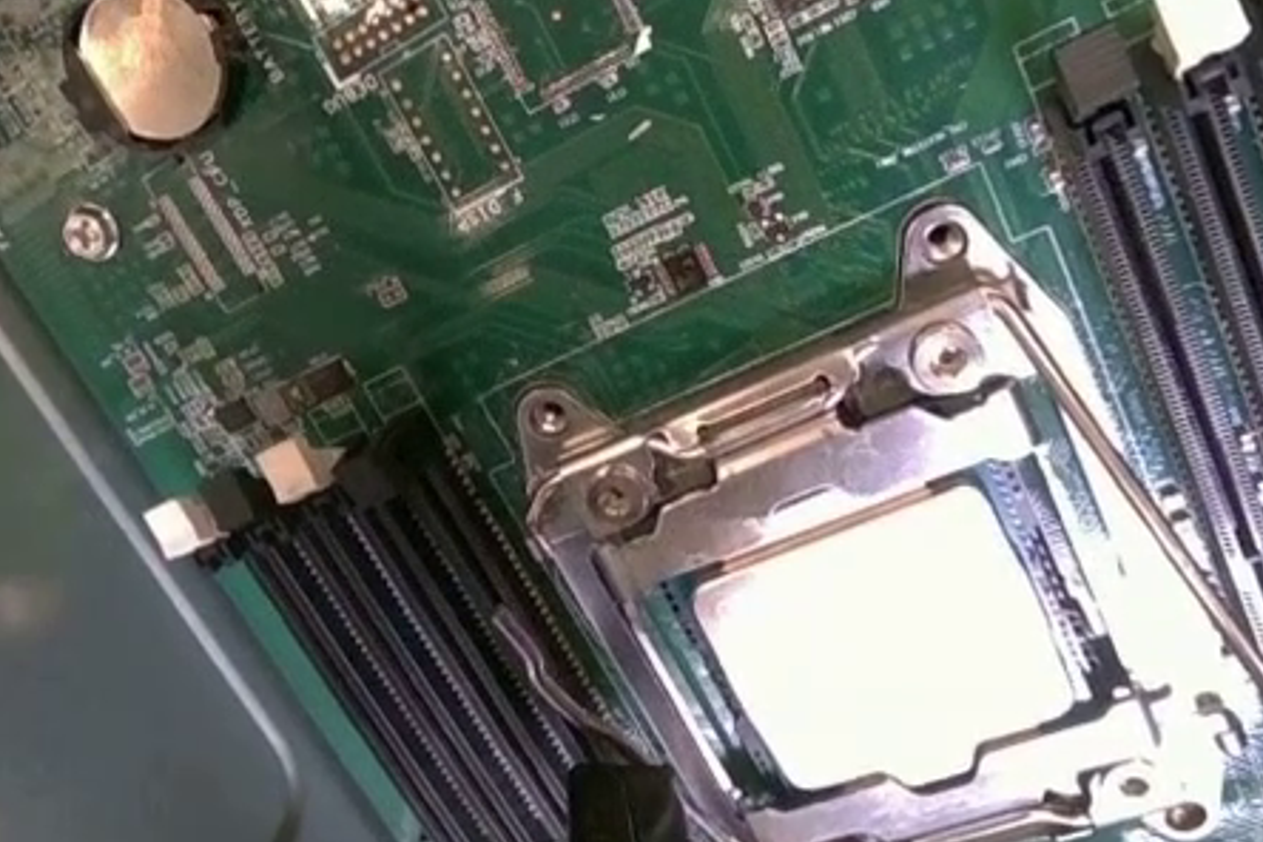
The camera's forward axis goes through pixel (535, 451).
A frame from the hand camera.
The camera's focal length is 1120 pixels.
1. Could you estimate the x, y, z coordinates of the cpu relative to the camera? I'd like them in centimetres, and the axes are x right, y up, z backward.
(4.9, -2.9, -15.4)
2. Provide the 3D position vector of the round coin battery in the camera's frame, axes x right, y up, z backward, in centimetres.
(-4.9, 5.0, -14.3)
